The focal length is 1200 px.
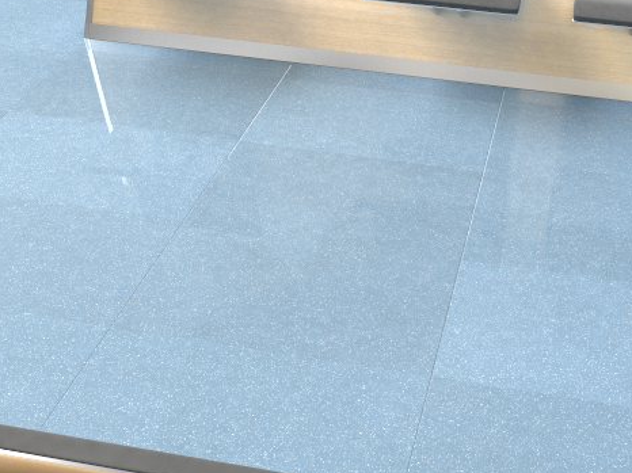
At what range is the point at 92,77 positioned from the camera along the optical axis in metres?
3.99

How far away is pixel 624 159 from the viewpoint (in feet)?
11.7

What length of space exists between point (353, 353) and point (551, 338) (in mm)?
462

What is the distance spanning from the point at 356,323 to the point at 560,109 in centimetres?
140

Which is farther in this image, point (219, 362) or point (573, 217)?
point (573, 217)

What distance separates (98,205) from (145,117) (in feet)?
1.83

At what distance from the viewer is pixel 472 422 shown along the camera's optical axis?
2.52 m

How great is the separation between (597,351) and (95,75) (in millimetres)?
2038

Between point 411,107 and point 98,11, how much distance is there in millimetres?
1222

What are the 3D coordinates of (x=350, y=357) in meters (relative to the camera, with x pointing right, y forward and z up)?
(0.08, 2.70, -0.27)

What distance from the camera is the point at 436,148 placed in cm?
360

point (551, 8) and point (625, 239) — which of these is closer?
point (625, 239)

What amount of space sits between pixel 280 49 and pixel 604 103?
3.68 feet

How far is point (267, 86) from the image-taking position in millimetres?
3964

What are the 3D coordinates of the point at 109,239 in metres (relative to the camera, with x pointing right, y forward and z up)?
(-0.53, 3.12, 0.00)

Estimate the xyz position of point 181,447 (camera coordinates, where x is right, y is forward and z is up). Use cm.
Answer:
(-27, 244, -42)

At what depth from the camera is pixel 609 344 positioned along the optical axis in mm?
2754

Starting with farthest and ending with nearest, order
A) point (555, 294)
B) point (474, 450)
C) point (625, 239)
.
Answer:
point (625, 239)
point (555, 294)
point (474, 450)

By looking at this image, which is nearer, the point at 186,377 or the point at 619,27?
the point at 186,377

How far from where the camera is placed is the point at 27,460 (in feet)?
3.61

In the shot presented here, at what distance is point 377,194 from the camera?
11.0ft

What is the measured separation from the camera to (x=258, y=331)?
2.78m

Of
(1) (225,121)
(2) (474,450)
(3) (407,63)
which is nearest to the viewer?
(2) (474,450)
